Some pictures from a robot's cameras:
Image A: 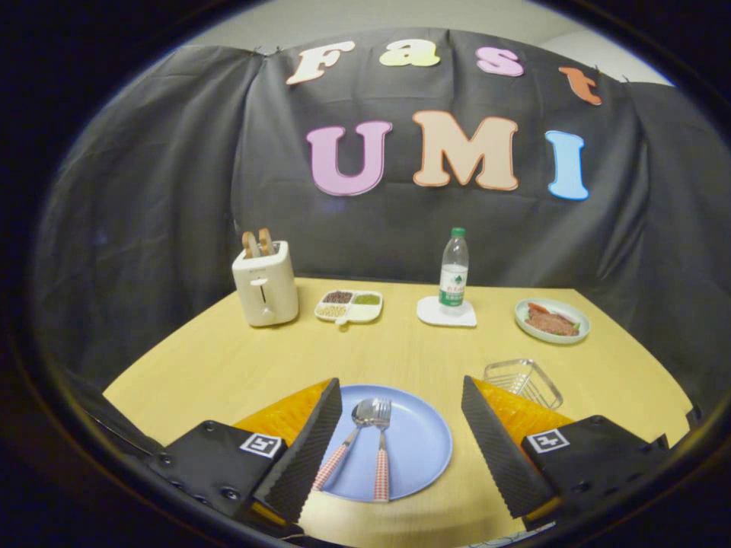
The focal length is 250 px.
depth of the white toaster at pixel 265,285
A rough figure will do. 495 mm
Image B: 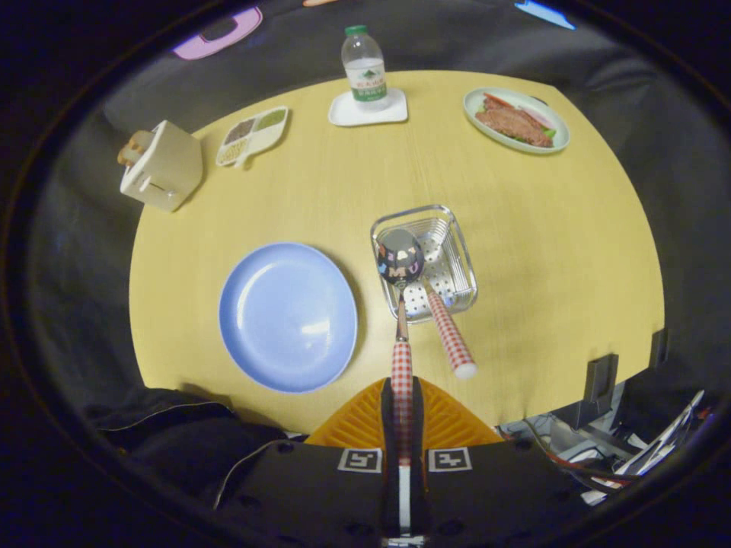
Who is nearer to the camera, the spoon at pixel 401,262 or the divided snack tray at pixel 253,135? the spoon
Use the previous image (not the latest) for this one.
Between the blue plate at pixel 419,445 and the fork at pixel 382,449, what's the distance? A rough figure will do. 45 mm
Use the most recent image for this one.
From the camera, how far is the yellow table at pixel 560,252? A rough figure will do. 258 mm
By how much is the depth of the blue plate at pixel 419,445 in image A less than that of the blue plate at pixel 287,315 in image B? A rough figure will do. 86 mm
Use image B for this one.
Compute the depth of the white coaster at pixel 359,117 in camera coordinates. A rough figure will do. 359 mm
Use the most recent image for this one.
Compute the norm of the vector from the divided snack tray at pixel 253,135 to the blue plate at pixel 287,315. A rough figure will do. 407 mm
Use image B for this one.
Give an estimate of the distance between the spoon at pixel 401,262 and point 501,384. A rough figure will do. 216 mm
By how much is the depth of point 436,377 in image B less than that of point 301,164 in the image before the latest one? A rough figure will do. 539 mm
